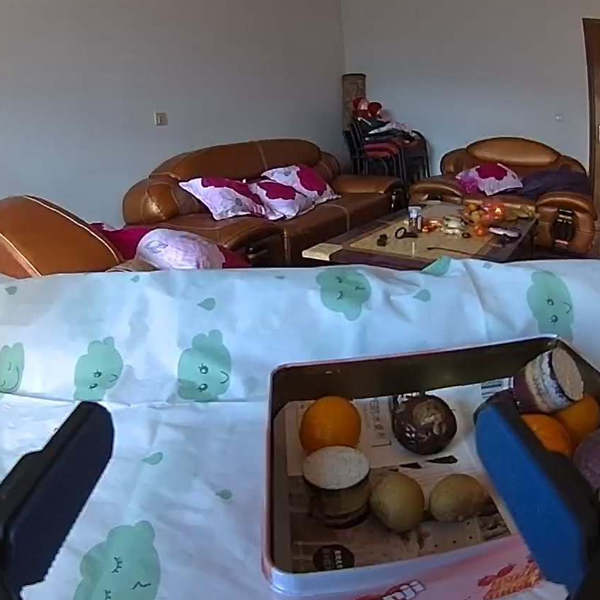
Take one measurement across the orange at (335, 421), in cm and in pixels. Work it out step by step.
Real span ≈ 3.5 cm
Edges: (299, 427), (361, 418)
Span in pixels = sqrt((361 - 299)^2 + (427 - 418)^2) = 63 px
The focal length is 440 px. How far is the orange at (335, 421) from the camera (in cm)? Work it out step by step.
Distance = focal length * real span / span in pixels = 440 * 3.5 / 63 = 24.4 cm
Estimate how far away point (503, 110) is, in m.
3.68
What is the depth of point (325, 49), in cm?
410.9
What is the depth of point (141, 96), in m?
2.58
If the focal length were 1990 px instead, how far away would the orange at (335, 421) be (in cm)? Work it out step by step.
Distance = focal length * real span / span in pixels = 1990 * 3.5 / 63 = 110.6 cm
